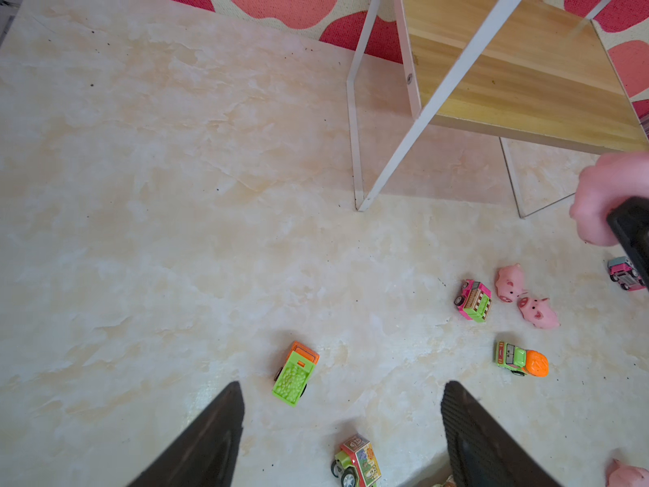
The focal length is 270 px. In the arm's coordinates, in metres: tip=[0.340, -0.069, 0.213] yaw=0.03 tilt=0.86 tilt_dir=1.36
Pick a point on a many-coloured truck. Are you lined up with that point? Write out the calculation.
Many-coloured truck: pixel (358, 462)
Where the gripper would land if lowered straight down: (292, 367)
Offset right in the picture ≈ 0.063 m
Offset up in the picture ≈ -0.075 m
Picture right, in the arm's axes = (cos(yaw), sin(yaw)) = (cos(0.03), sin(0.03)) = (1.000, 0.030)
Picture up, in the arm's axes = (-sin(yaw), cos(yaw)) = (-0.030, 1.000)
Move = offset right × picture right + offset up × picture up = 0.063 × (1.000, 0.030) + (-0.075) × (-0.030, 1.000) = (0.065, -0.073) m
Target = tip + move = (0.340, -0.069) + (0.065, -0.073) = (0.405, -0.142) m
Length of the move = √(0.065² + (-0.073)²) = 0.098 m
Lined up (within 0.02 m)? 0.098 ≥ 0.02, so no
